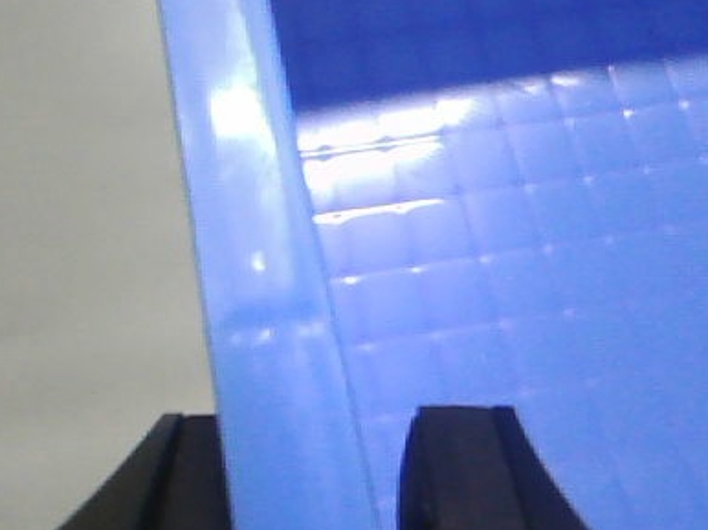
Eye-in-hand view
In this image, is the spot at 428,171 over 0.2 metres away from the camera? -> Yes
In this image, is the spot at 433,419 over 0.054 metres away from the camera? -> Yes
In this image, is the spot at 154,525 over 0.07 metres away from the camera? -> Yes
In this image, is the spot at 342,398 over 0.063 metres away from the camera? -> Yes
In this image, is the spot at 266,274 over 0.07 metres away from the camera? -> Yes
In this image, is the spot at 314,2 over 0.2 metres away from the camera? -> Yes
